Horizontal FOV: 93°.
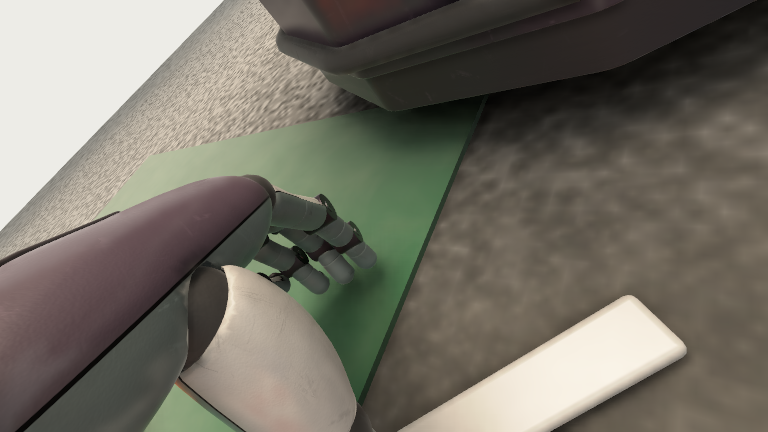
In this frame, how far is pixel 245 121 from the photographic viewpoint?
60.2 centimetres

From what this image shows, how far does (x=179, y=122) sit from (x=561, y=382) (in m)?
0.990

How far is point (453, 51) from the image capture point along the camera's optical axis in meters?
0.211

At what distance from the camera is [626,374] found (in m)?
0.134

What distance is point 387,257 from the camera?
0.239 metres

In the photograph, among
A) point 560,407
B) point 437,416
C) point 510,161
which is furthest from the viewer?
point 510,161

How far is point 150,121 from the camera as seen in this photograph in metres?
1.157

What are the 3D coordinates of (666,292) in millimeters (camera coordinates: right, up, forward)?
(115, -31, 149)

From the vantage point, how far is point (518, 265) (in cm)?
19.1

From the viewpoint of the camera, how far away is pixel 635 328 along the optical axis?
14.0 centimetres

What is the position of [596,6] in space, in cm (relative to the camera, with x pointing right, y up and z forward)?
(9.4, 9.3, 16.2)

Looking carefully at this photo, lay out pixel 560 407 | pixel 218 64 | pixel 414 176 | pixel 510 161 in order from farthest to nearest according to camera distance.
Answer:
1. pixel 218 64
2. pixel 414 176
3. pixel 510 161
4. pixel 560 407

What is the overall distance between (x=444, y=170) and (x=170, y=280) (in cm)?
21.1

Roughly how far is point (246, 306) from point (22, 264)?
3.7 cm

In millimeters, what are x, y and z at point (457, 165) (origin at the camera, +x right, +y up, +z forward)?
(52, 36, 257)

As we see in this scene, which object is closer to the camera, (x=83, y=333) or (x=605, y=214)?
(x=83, y=333)

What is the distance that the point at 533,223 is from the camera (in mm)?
201

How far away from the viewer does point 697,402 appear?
12.6cm

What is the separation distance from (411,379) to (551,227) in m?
0.108

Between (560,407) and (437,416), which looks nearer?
(560,407)

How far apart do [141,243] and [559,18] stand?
19.2 centimetres

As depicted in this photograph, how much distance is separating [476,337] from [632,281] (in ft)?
0.240

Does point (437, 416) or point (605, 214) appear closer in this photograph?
point (437, 416)
